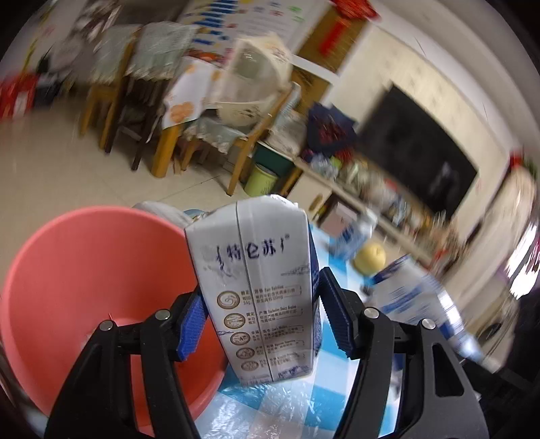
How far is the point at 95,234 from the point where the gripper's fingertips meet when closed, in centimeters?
19.5

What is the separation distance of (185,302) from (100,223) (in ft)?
0.571

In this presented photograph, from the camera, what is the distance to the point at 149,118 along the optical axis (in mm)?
988

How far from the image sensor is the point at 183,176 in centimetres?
138.1

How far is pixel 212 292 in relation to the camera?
0.089 meters

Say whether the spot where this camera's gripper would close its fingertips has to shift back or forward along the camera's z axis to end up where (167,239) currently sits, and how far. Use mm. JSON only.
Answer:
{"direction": "forward", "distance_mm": 79}

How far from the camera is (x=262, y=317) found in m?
0.095

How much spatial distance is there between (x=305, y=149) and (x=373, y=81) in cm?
89.1

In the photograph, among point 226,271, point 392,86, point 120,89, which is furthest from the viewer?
point 392,86

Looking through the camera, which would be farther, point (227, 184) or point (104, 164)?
point (227, 184)

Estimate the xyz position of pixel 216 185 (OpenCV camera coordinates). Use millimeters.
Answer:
(-382, -266, 1516)

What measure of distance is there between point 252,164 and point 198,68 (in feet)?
2.917

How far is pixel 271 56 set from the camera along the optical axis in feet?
2.941

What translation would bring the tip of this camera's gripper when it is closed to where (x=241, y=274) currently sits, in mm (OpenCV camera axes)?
(-11, -12, -43)

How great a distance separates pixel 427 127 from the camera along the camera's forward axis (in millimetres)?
1223

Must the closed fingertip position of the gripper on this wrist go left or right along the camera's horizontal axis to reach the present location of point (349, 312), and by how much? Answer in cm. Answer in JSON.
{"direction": "right", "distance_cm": 3.4}

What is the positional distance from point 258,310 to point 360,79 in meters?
1.888

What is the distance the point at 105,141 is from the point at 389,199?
2.110 meters

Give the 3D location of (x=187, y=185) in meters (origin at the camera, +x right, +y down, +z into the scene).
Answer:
(-0.533, -0.240, 1.314)

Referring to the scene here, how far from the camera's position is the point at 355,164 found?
4.434 ft

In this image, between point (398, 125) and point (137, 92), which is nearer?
point (137, 92)

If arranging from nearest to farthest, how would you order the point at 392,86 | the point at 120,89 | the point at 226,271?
the point at 226,271
the point at 120,89
the point at 392,86

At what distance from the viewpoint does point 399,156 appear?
1.401 metres

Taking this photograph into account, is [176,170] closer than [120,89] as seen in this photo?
No

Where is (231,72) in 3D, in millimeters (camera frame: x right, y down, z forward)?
(-196, -808, 910)

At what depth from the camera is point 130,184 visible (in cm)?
100.0

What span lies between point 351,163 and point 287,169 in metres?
0.494
